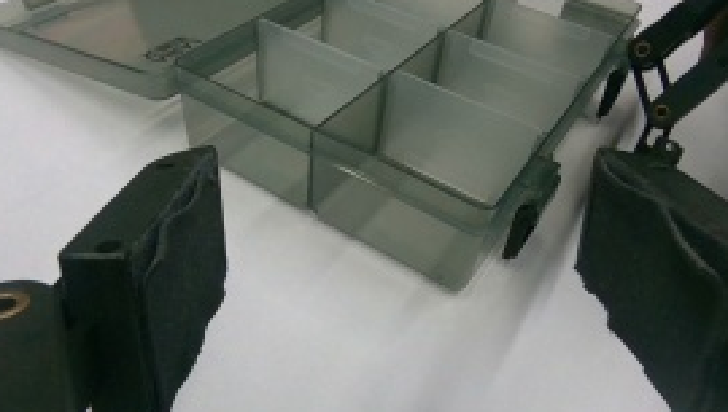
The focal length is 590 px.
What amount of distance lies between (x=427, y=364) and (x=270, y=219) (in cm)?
8.0

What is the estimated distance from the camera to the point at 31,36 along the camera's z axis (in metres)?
0.27

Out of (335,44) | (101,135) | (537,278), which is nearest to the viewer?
(537,278)

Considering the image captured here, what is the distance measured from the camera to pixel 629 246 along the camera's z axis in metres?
0.09

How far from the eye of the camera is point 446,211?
6.97 inches

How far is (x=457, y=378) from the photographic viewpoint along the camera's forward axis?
17.8 centimetres

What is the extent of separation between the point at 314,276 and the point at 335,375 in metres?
0.04

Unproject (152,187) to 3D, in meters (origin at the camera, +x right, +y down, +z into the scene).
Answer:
(-0.032, -0.003, 0.088)

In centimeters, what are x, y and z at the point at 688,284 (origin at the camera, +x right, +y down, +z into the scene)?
(4.3, 1.0, 7.7)

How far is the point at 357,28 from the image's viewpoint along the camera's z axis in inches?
11.00

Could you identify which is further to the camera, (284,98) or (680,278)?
(284,98)

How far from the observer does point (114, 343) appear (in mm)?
73

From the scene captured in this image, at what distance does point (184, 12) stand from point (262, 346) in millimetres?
227

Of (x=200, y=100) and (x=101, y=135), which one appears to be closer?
(x=200, y=100)

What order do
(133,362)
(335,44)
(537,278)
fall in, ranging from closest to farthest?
(133,362), (537,278), (335,44)

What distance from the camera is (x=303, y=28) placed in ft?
0.90

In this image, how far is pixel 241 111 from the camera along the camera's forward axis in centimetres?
20.4

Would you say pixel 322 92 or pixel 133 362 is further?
pixel 322 92

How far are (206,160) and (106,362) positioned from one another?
37 mm

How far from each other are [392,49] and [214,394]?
177 millimetres

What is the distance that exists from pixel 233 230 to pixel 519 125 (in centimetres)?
10.9

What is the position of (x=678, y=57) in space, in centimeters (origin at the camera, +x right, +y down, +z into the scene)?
(18.9, -8.9, 35.2)

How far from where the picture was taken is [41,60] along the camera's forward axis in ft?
0.90
